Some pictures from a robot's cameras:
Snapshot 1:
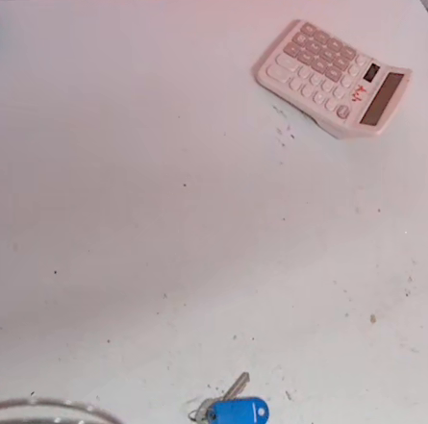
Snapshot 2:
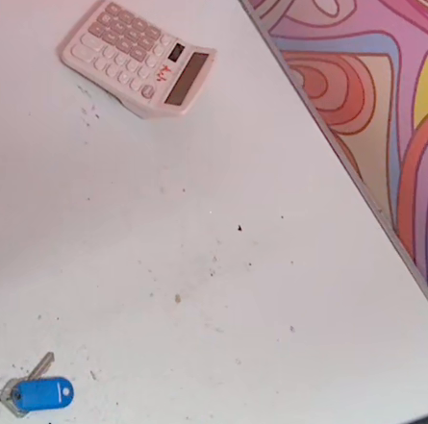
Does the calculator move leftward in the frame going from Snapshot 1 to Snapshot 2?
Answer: Yes.
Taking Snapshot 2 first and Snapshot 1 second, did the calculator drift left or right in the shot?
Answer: Right.
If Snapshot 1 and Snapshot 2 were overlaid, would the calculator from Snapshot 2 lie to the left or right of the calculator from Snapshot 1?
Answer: Left.
